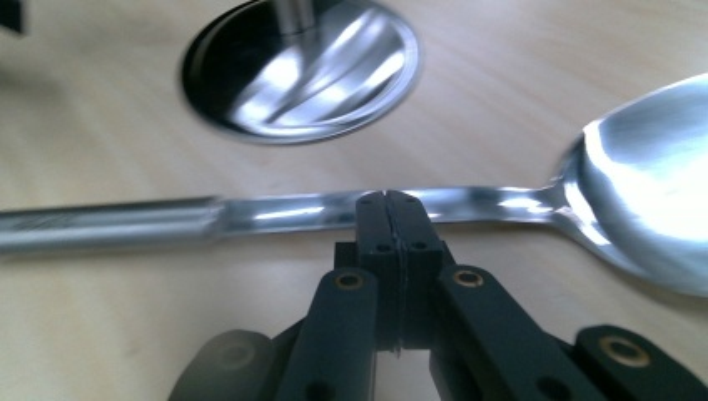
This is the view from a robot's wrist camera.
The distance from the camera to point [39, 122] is 20.6 cm.
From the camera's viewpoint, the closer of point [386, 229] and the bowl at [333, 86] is point [386, 229].
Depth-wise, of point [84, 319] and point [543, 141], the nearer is point [84, 319].
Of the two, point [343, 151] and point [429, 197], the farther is point [343, 151].
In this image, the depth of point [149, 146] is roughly 19.2 cm.
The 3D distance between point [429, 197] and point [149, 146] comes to 14.8 cm.
